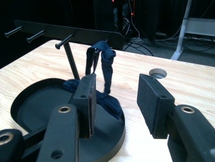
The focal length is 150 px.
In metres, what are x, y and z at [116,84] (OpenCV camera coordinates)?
(0.025, 0.008, 0.407)

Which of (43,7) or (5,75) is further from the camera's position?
(43,7)

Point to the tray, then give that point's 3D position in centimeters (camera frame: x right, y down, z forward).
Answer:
(31, 101), at (-20.7, 5.6, 39.3)

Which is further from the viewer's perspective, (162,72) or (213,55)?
(213,55)

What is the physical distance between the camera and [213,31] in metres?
1.291

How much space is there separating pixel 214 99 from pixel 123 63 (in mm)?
259

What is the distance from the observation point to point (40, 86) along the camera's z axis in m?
0.419

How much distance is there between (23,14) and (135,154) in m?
1.238

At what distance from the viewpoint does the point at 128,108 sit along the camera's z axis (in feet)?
1.114

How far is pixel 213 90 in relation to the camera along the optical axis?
0.350 metres

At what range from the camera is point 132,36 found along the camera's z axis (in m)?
1.890

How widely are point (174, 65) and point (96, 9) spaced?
104.9 cm

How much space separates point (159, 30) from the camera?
1.888 meters

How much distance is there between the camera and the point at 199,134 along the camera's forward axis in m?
0.054

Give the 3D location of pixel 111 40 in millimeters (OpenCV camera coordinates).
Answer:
(6, -60, 216)

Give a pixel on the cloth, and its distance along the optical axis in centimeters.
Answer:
(107,57), 19.6 centimeters

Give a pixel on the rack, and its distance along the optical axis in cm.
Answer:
[64, 32], 24.9 cm

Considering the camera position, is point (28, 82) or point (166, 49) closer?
point (28, 82)

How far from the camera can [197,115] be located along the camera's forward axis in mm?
65

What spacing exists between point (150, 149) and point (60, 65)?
401 millimetres
